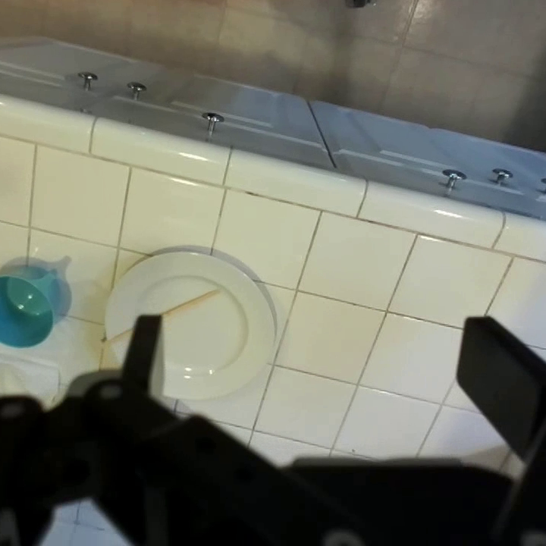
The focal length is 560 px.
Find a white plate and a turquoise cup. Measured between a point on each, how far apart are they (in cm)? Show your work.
White plate: pixel (219, 332), depth ≈ 69.7 cm
Turquoise cup: pixel (17, 296), depth ≈ 71.2 cm
Gap in the image plane ≈ 26.3 cm
Depth gap = 71.2 − 69.7 = 1.5 cm
Total distance = √(gap in the image plane² + depth gap²) = √(26.3² + 1.5²) = 26.3 cm
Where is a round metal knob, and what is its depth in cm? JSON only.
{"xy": [455, 175], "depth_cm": 72.9}
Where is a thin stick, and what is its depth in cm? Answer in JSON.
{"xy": [209, 294], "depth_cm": 67.8}
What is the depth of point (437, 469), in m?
0.096
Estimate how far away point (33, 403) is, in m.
0.111
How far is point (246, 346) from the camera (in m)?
0.695
